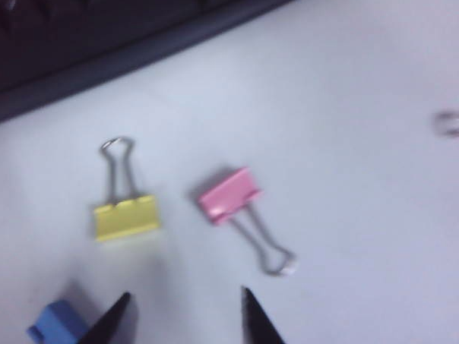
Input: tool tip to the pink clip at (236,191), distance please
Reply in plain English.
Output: It's 2.5 in.
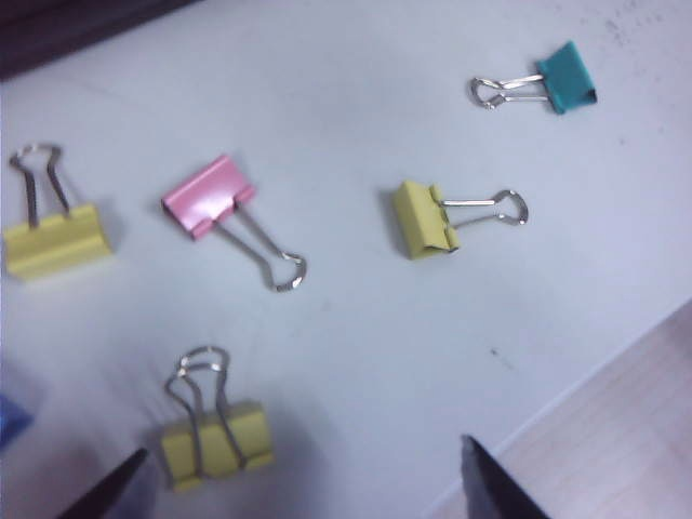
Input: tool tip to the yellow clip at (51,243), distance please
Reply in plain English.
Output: It's 3.8 in.
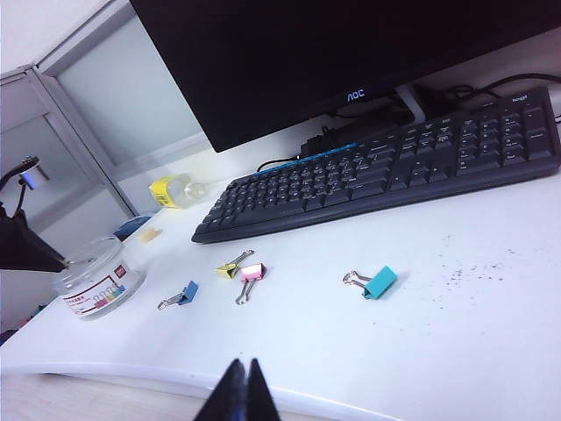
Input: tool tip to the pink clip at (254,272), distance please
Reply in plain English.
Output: It's 12.4 in.
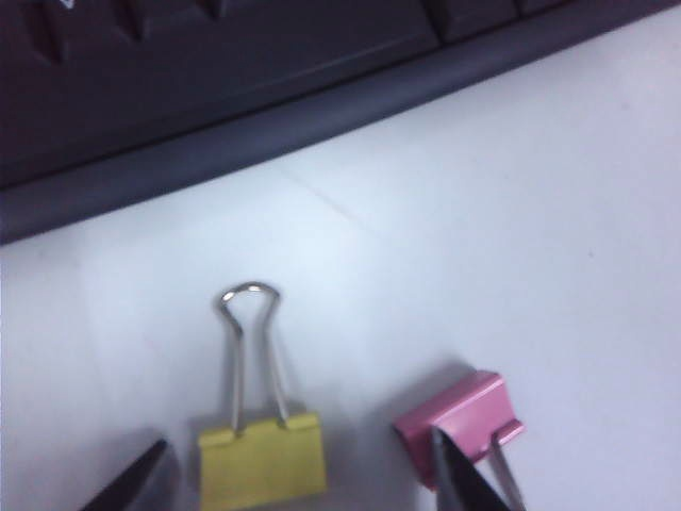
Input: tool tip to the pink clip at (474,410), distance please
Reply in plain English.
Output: It's 1.4 in.
